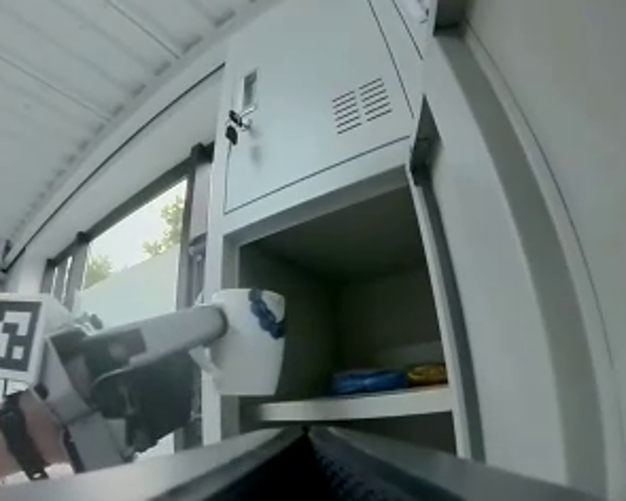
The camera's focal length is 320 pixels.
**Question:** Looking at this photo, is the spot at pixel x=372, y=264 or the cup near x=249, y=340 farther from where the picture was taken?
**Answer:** The spot at pixel x=372, y=264.

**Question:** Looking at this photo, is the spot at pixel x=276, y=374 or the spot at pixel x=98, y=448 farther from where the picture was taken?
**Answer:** The spot at pixel x=276, y=374.

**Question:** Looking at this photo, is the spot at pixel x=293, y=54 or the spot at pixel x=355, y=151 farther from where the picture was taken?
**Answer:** The spot at pixel x=293, y=54.

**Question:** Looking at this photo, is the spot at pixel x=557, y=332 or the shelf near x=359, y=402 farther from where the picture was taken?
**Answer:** The shelf near x=359, y=402.

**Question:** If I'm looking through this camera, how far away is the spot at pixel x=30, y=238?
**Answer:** 2.551 m.

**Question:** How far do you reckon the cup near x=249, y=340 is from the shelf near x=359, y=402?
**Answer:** 0.137 m.

